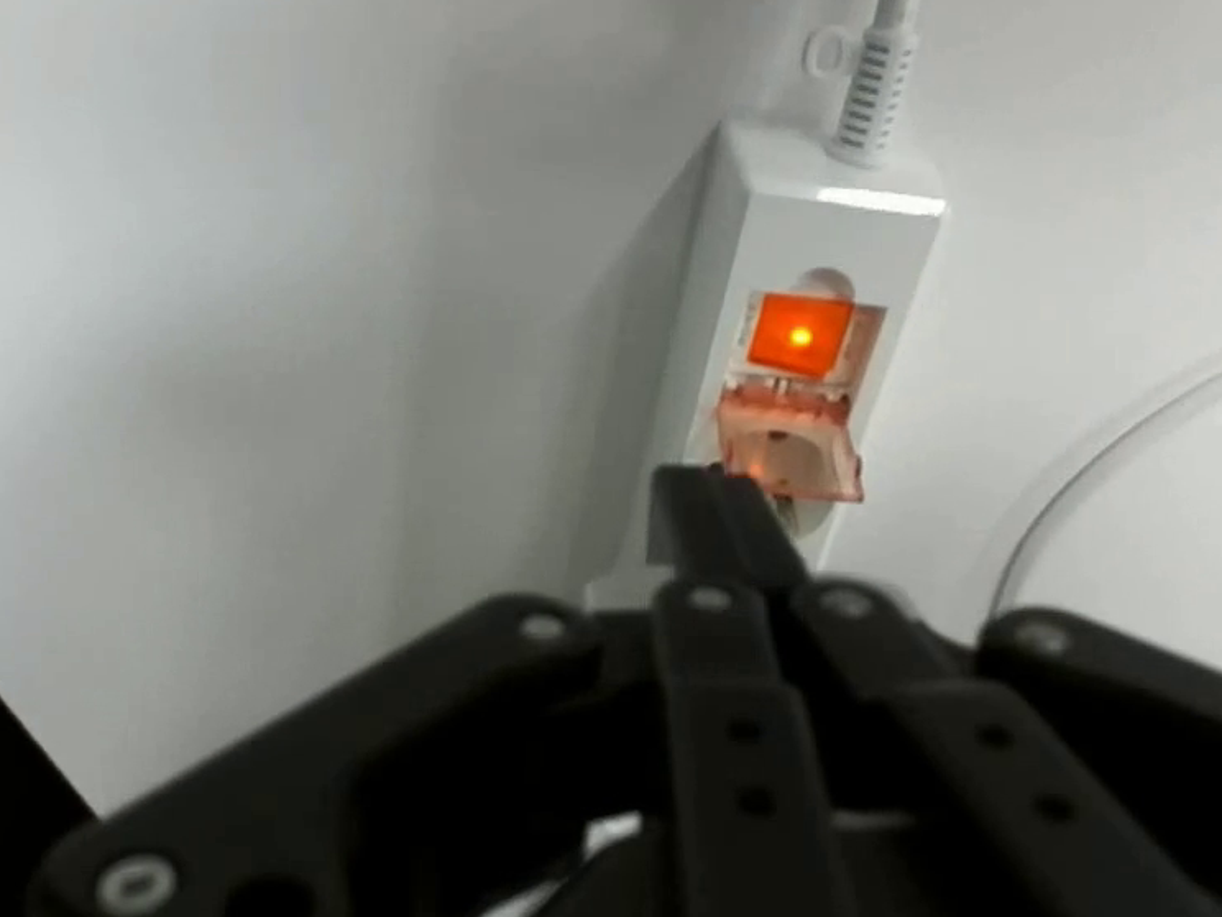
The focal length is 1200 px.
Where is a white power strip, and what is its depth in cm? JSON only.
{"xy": [812, 237], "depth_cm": 26.9}
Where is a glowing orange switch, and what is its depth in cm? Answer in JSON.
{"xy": [797, 336], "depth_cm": 28.5}
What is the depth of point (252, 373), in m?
0.342
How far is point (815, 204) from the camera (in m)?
0.264
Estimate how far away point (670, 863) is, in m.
0.088
